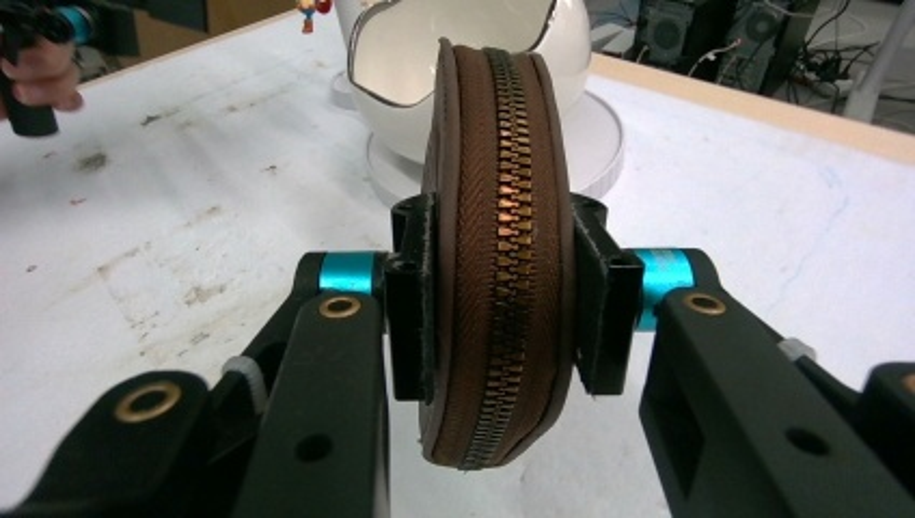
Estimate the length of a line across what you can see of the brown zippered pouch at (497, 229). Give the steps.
Physical size: about 9.8 cm
Edge pixels: (495, 465), (499, 51)
Size in pixels = sqrt((499 - 495)^2 + (465 - 51)^2) = 414 px
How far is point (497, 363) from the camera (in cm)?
9.0
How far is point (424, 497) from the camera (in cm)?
16.6
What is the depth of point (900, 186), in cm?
25.3
